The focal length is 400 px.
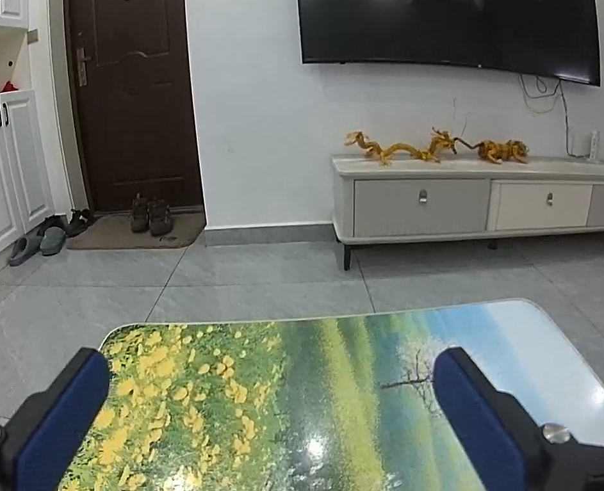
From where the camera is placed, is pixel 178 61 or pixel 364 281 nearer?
pixel 364 281

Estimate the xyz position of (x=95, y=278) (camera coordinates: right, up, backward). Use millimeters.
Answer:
(-941, -155, -1620)

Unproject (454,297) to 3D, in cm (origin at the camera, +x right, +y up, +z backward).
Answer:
(56.9, -19.6, -138.3)

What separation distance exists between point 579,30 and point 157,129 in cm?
249.0

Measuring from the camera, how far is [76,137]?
2208mm

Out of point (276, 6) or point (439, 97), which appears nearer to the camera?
point (276, 6)

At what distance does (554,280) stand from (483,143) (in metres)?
0.681

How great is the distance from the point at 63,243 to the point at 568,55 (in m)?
2.918

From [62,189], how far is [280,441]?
7.991 ft

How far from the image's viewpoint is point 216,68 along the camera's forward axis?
1570mm

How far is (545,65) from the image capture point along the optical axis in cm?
149.2

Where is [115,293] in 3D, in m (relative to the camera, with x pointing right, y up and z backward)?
(-0.766, -0.203, -1.490)

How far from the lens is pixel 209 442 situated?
319mm

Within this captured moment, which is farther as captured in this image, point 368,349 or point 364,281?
point 364,281

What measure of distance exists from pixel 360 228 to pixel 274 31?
916mm

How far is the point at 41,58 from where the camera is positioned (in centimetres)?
181.2

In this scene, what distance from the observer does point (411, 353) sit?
1.389 feet

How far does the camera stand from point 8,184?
5.659ft

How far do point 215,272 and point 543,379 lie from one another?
4.734 feet

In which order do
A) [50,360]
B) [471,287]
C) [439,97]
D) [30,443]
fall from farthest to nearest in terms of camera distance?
[439,97], [471,287], [50,360], [30,443]

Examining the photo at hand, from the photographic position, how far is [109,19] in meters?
1.950

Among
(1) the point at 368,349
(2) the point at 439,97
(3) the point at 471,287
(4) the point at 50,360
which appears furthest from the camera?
(2) the point at 439,97

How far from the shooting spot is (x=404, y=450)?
11.94 inches
